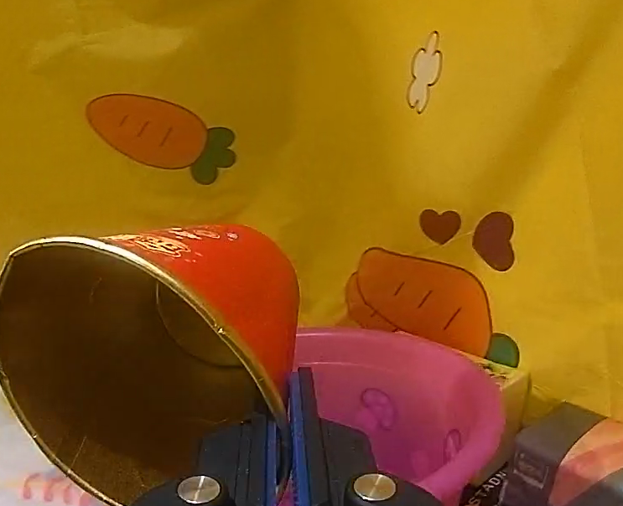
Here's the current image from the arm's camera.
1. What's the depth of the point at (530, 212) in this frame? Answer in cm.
approximately 39.0cm
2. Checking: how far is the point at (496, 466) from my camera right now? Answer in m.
approximately 0.371m
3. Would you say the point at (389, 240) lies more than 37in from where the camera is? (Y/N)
N
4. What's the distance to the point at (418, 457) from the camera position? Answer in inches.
approximately 14.3in
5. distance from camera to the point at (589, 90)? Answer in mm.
approximately 320mm
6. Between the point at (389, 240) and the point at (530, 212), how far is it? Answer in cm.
approximately 13.7cm
